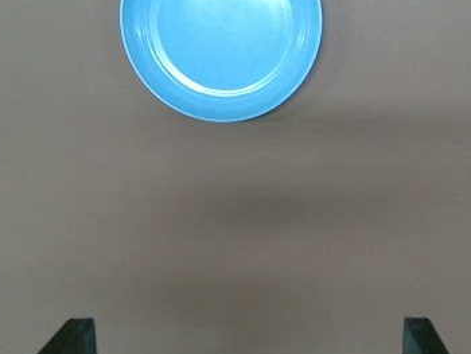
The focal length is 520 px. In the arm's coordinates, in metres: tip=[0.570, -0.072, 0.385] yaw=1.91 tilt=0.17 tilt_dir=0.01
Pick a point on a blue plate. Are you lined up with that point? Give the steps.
Blue plate: pixel (221, 8)
Spot straight below the gripper: (294, 98)
Offset right in the image ~ -0.071 m
Offset up in the image ~ 0.092 m
Image right, in the arm's axes = (cos(yaw), sin(yaw)) = (cos(1.91), sin(1.91)) = (-0.333, 0.943)
Image up, in the arm's axes = (-sin(yaw), cos(yaw)) = (-0.943, -0.333)
Move = offset right * image right + offset up * image up = -0.071 * (-0.333, 0.943) + 0.092 * (-0.943, -0.333) = (-0.063, -0.098) m
Goal = tip + move = (0.570, -0.072) + (-0.063, -0.098) = (0.507, -0.170) m
Length of the move = sqrt((-0.063)**2 + (-0.098)**2) = 0.117 m
Lined up (within 0.02 m)? 0.117 >= 0.02, so no
